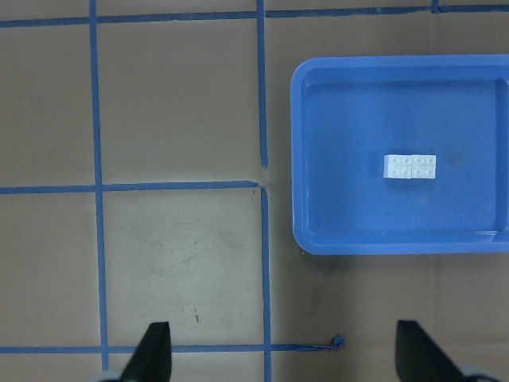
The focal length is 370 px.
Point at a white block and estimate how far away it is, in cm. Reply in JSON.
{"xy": [396, 165], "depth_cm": 50.6}
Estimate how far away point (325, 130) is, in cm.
52.6
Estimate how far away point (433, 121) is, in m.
0.523
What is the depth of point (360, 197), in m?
0.528
